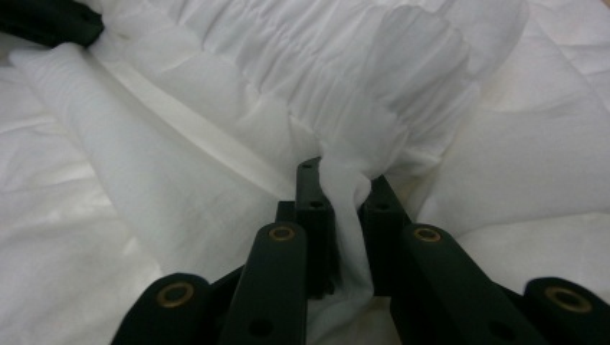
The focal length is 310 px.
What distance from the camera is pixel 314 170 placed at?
9.5 cm

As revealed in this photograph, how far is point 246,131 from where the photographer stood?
12.2 cm

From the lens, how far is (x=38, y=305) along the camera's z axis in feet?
0.311

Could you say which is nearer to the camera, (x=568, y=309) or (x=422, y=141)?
(x=568, y=309)

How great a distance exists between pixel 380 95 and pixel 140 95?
0.356ft

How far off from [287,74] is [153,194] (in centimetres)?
6.5

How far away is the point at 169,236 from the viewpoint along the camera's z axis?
9.8cm

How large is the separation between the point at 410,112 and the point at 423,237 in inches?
1.64

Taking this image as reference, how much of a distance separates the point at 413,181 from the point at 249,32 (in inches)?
3.39

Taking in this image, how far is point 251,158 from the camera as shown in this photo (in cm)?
12.0

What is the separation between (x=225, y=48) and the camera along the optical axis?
0.430 feet

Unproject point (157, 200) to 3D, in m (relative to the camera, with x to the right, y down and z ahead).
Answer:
(-0.048, 0.009, 0.103)

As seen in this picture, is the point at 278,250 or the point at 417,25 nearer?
the point at 278,250

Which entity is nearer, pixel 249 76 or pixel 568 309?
pixel 568 309

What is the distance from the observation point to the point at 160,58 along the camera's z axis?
13.5 cm

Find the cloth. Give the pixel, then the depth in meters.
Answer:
(346, 194), 0.082 meters

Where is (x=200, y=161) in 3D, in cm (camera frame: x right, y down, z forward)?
(-4.0, -0.4, 12.1)

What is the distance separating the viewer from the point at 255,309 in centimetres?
5.1

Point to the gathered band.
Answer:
(338, 58)
